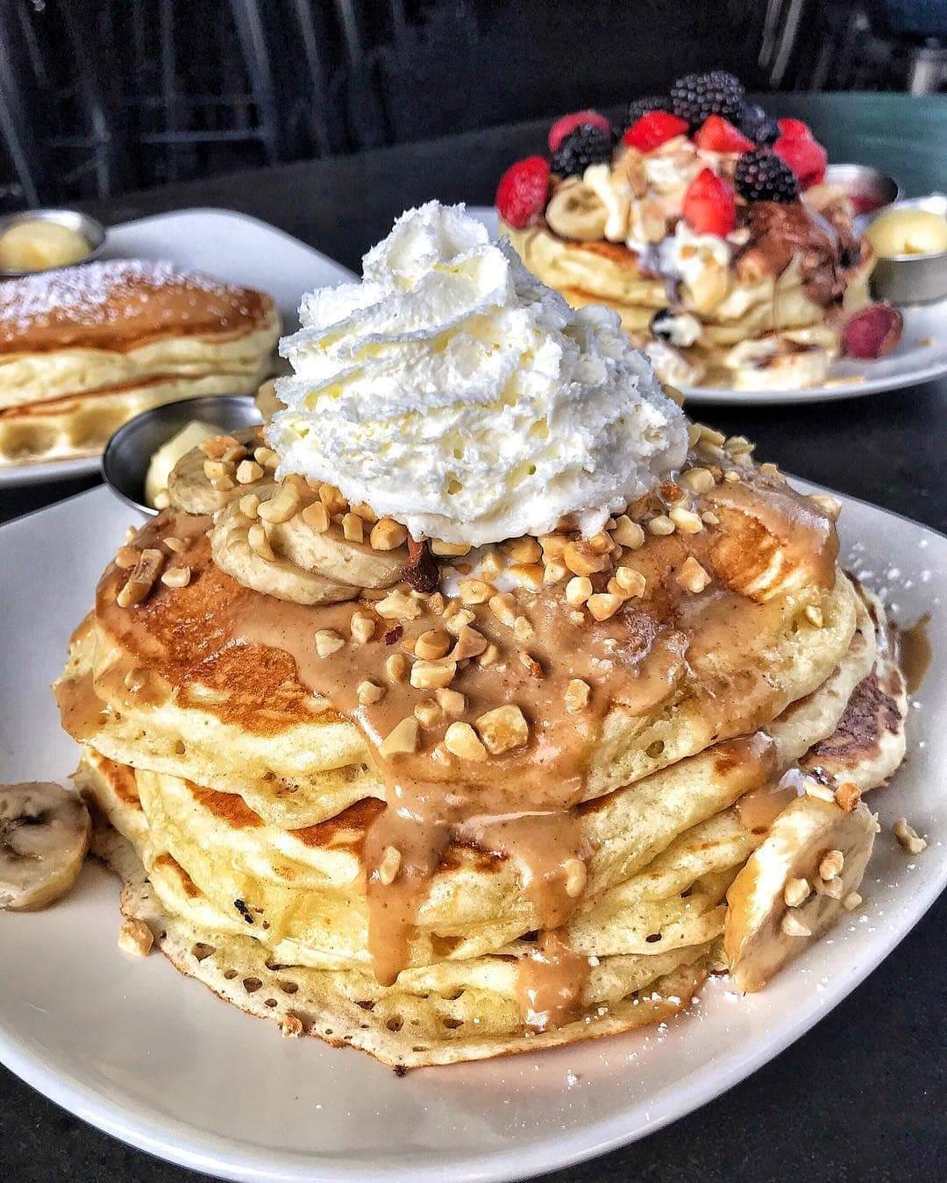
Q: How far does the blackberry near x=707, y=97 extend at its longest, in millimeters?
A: 23 mm
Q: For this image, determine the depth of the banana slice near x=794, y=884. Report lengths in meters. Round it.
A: 0.29 m
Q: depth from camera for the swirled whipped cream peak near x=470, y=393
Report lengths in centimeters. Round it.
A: 30 cm
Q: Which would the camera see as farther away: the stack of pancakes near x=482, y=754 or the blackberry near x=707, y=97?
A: The blackberry
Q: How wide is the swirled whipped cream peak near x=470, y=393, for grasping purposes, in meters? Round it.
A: 0.08 m
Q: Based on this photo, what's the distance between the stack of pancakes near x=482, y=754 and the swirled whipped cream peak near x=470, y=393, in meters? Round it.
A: 0.07 m
